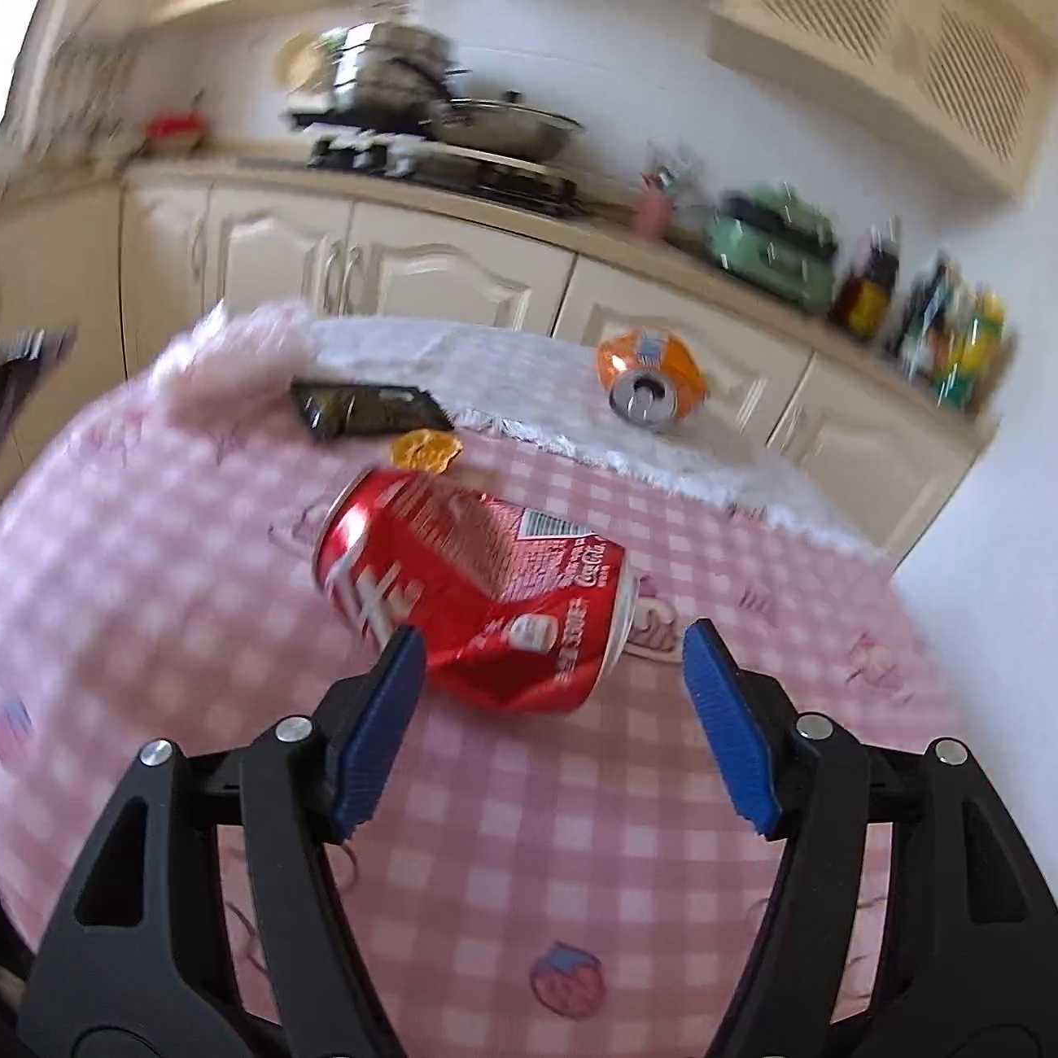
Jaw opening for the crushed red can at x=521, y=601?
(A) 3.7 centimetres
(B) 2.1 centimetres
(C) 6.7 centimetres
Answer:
C
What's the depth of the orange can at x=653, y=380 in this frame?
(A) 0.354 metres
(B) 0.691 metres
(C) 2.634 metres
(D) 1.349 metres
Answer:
A
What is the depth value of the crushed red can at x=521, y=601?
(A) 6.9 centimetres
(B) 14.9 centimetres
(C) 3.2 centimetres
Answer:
B
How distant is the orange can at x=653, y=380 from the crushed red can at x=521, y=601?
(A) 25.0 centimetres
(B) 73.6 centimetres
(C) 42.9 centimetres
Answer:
A
